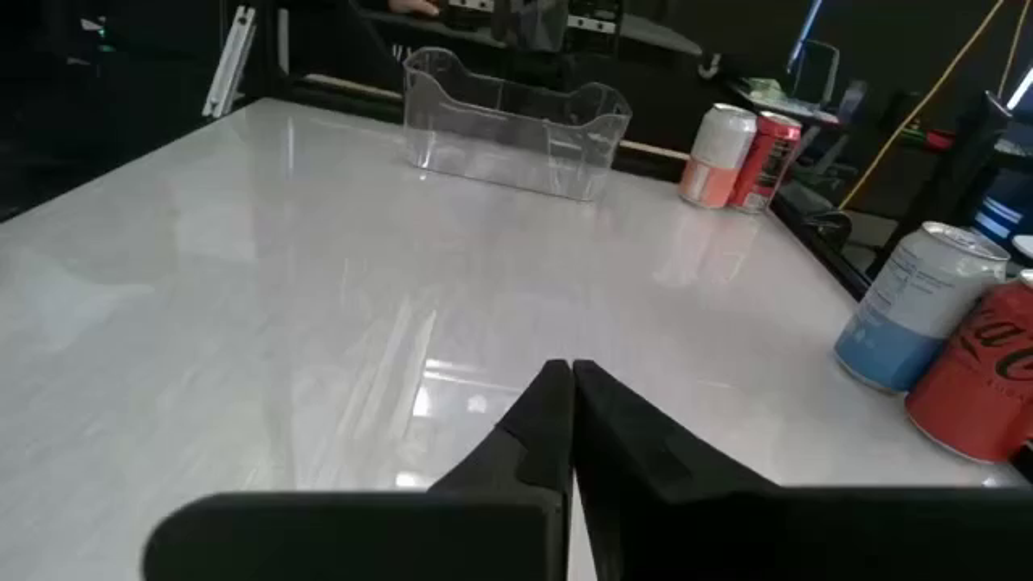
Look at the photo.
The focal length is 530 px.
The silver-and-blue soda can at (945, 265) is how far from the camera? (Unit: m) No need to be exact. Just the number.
0.35

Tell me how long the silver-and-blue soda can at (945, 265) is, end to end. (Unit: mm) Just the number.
127

